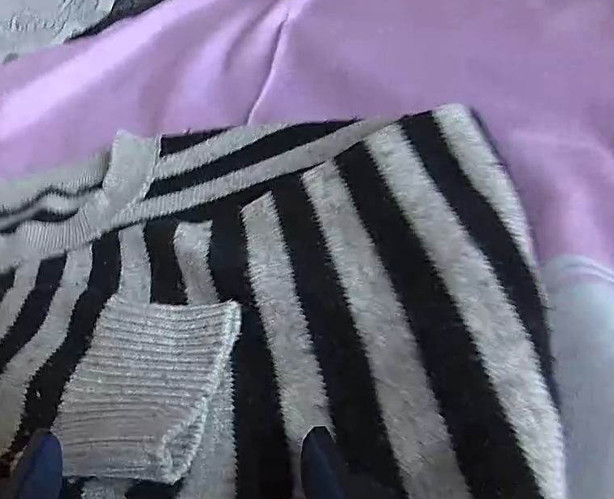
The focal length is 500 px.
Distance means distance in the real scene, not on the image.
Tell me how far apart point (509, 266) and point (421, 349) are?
0.126ft

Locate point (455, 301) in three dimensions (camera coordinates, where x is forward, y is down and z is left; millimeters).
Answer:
(134, 13, -41)

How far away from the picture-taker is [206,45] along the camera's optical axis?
32.4 centimetres

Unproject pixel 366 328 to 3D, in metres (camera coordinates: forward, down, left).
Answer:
(0.137, 0.021, -0.017)

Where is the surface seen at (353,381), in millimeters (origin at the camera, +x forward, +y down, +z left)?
(127, 34, -13)

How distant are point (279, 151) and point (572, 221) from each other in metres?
0.128

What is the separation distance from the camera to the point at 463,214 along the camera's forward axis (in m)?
0.156

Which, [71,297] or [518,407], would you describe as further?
[71,297]

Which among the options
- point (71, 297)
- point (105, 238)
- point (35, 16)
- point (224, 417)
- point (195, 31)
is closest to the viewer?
point (224, 417)

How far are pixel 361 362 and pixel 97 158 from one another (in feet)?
0.712

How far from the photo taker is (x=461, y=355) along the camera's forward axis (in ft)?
0.398

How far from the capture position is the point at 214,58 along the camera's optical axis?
31.3 cm

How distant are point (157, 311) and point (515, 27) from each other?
24.0 cm

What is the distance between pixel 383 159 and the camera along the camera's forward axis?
18.1 cm

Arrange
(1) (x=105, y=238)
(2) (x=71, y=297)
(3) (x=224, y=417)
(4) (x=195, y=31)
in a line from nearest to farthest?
(3) (x=224, y=417), (2) (x=71, y=297), (1) (x=105, y=238), (4) (x=195, y=31)

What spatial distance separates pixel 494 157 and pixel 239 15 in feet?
0.782

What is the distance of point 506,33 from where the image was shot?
244 mm

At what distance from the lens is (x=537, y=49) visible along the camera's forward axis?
23.1 cm

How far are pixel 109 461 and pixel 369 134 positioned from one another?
0.157m

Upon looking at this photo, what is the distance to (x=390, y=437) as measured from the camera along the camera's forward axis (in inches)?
4.45

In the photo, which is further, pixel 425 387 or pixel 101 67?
pixel 101 67

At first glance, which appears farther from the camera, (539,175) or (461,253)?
(539,175)

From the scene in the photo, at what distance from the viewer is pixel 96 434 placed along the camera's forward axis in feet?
0.408
